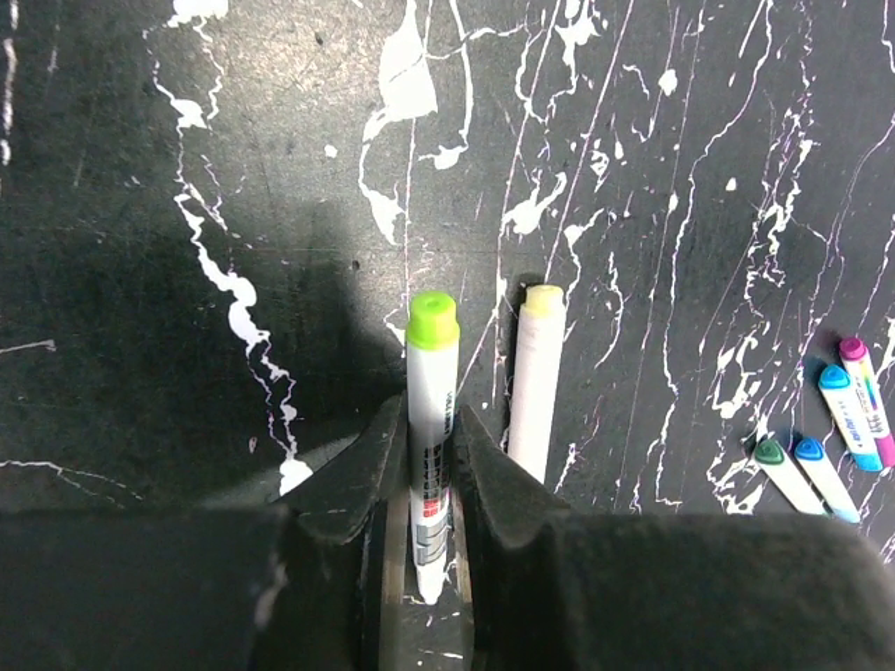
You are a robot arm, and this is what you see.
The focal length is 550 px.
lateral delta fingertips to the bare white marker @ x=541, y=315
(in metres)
About 0.031 m to the right, I think.

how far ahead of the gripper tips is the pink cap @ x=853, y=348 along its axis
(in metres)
0.080 m forward.

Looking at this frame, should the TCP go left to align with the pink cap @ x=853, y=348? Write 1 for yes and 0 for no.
0

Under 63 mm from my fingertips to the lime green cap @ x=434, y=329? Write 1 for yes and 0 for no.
1

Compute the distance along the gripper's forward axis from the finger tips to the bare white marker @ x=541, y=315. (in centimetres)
I'd say 2.2 cm.

